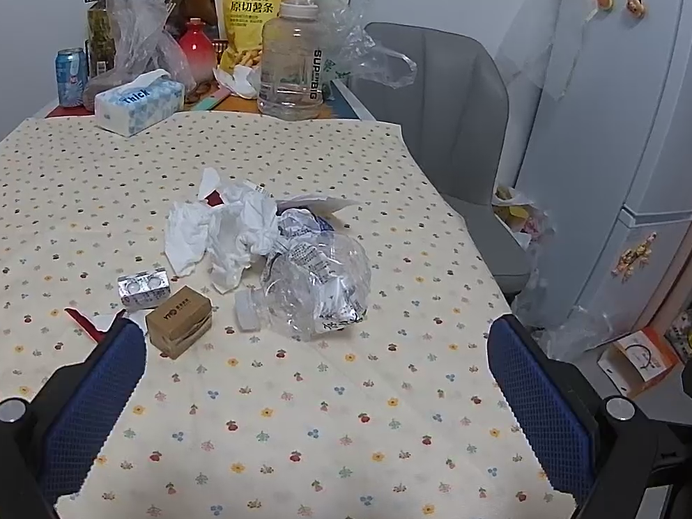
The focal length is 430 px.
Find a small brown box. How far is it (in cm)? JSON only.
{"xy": [178, 317], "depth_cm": 29.6}
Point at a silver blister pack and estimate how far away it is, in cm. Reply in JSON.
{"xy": [142, 288], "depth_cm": 31.8}
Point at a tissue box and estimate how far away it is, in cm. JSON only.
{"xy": [139, 99], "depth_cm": 63.3}
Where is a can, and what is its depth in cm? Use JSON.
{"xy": [70, 75], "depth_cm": 71.3}
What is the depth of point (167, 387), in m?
0.274
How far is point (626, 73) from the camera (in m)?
0.919
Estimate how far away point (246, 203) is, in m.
0.378
